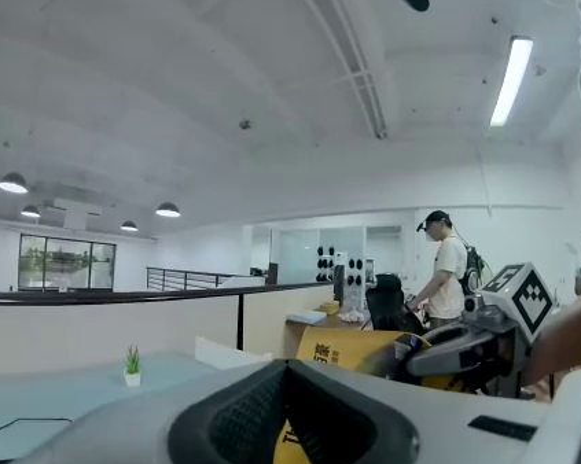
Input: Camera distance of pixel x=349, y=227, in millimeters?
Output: 4989 millimeters.
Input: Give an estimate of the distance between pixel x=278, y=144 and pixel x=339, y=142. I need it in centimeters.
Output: 121.0 centimeters.
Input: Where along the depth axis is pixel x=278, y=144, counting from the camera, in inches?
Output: 158.5 inches.
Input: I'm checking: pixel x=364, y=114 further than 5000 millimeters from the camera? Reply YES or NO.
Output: NO.
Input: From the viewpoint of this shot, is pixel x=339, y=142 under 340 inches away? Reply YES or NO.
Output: YES.
